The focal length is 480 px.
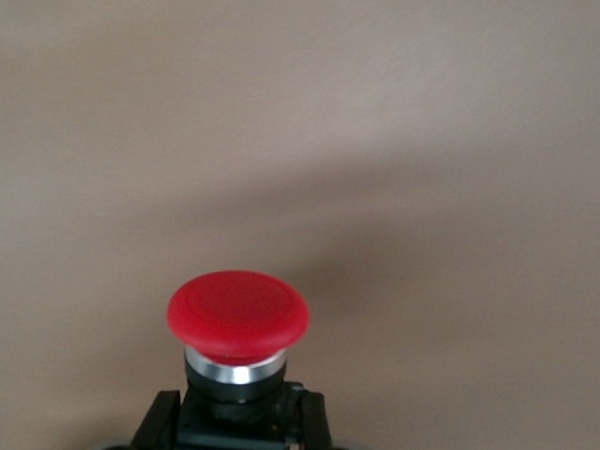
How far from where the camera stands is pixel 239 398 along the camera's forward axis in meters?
0.131

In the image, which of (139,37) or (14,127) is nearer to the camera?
(139,37)

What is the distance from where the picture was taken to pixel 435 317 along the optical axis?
412mm

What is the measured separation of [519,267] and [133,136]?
13.40 inches

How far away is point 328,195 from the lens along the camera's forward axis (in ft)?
1.319

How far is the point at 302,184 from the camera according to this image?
40.3 cm

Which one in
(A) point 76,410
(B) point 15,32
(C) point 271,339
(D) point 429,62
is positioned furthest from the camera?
(A) point 76,410

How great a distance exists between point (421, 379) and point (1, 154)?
16.91 inches

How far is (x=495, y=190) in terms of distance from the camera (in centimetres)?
38.8

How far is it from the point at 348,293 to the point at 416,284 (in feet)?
0.190

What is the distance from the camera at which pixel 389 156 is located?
0.391 m

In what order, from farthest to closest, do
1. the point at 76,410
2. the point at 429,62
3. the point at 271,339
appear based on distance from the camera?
the point at 76,410, the point at 429,62, the point at 271,339

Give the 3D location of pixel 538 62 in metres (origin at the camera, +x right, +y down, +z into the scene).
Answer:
(0.176, -0.119, 0.368)

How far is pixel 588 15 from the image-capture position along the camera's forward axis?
0.359 meters

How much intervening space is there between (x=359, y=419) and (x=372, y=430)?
1.6cm

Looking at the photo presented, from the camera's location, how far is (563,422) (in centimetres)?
41.8

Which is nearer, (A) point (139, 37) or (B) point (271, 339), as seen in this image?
(B) point (271, 339)

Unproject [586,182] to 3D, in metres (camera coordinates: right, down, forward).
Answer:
(0.219, -0.032, 0.379)

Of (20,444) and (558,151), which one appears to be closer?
(558,151)

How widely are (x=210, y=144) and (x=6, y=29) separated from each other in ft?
0.665

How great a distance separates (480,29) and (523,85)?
0.173ft

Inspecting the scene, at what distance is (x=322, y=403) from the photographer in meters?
0.148

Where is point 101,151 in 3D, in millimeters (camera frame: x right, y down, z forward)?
(-174, -65, 415)
